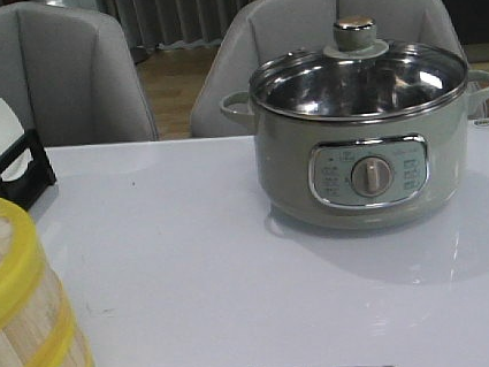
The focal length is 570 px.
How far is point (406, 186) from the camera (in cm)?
56.4
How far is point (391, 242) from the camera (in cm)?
60.9
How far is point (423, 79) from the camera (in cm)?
59.7
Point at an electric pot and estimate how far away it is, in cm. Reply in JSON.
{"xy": [358, 122], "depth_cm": 53.0}
